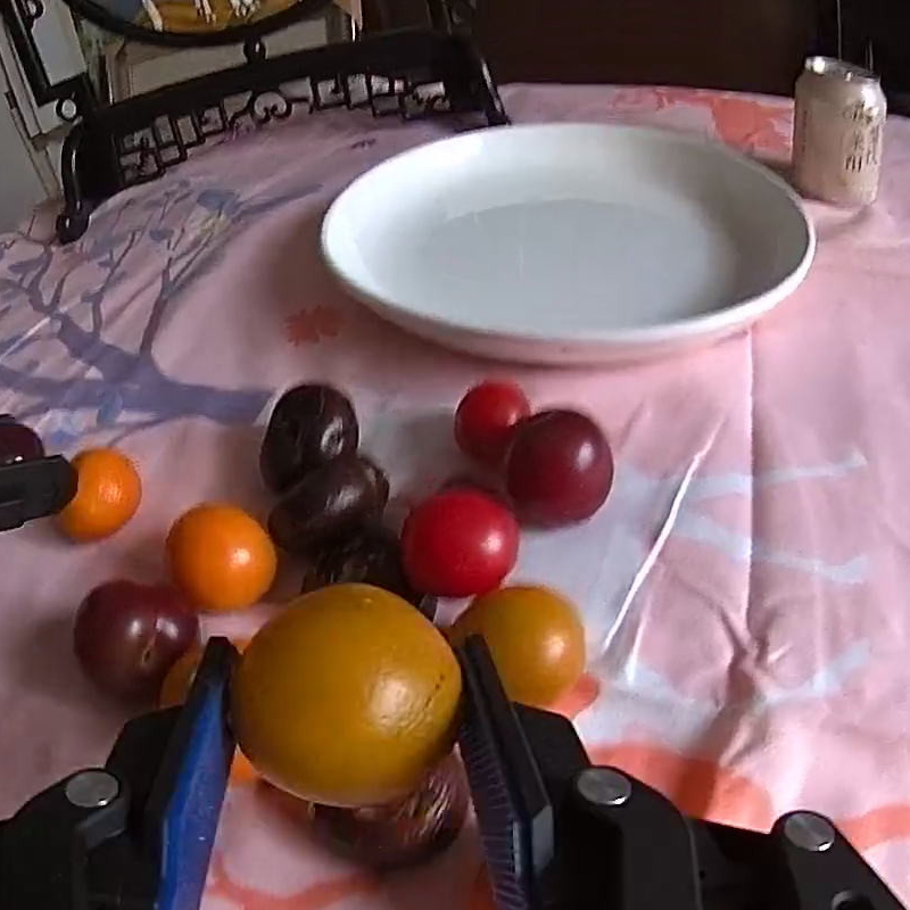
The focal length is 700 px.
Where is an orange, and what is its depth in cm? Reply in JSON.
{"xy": [347, 695], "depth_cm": 9.7}
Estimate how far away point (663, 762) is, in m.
0.163
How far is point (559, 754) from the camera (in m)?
0.083
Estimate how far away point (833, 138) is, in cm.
32.5
